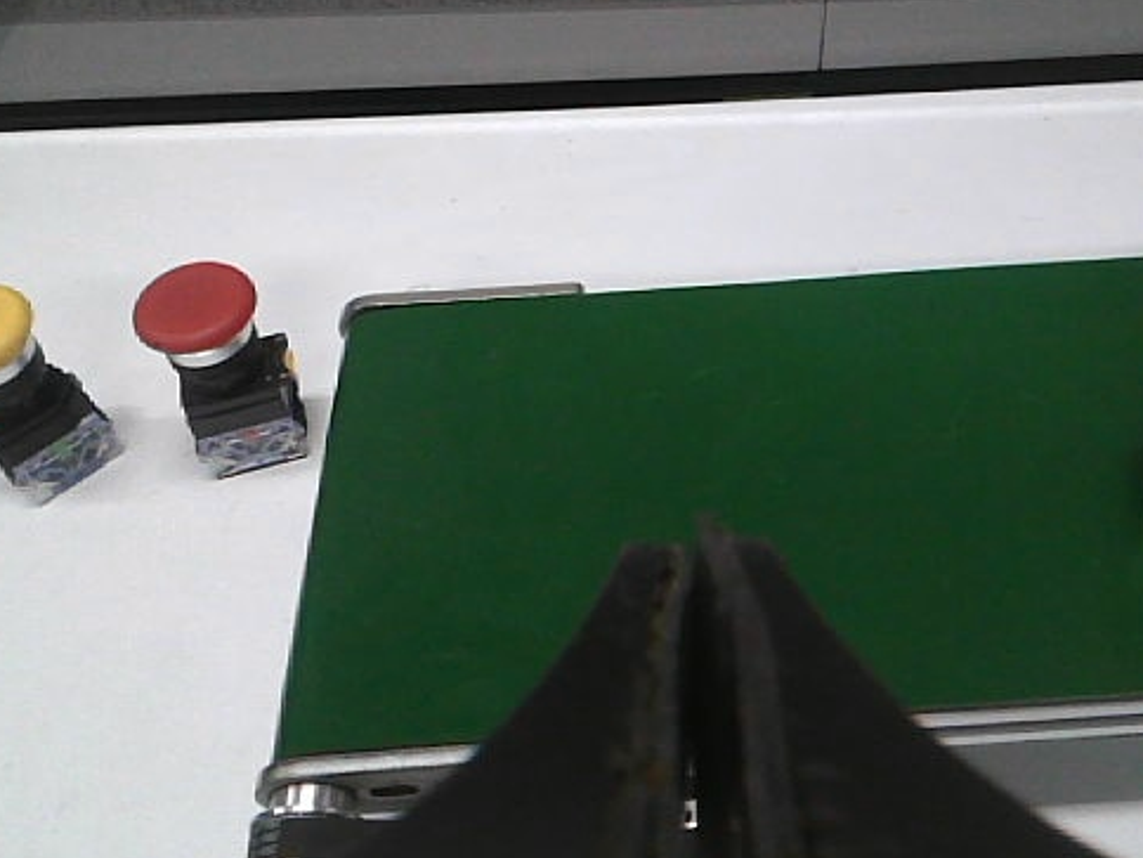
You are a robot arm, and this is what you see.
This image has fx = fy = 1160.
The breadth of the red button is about 3.7 cm.
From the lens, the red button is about 37.4 cm away.
